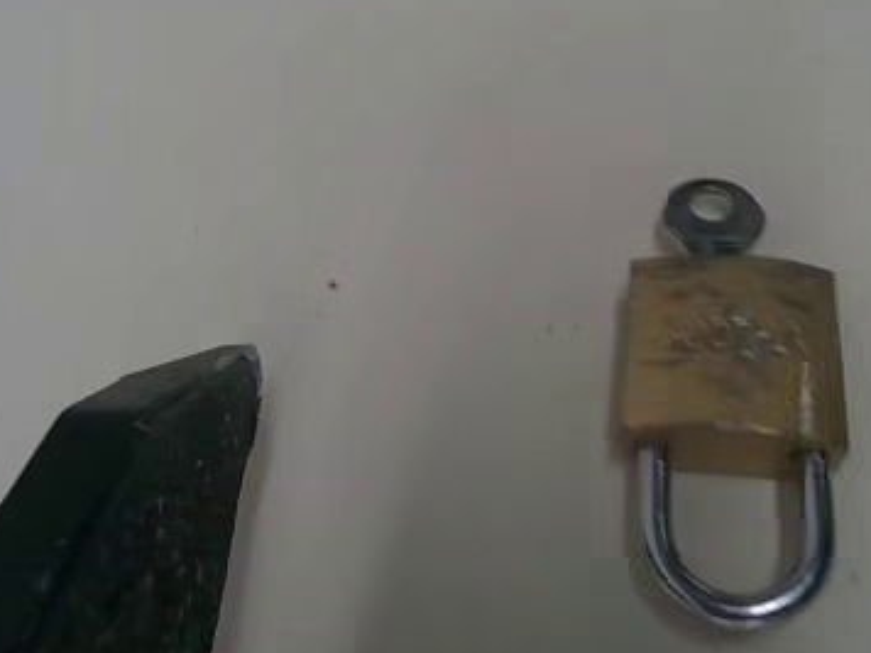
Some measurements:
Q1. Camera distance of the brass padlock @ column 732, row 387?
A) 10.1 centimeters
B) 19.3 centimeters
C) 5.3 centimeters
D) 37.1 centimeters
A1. A

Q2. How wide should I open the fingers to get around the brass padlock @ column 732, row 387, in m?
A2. 0.023 meters

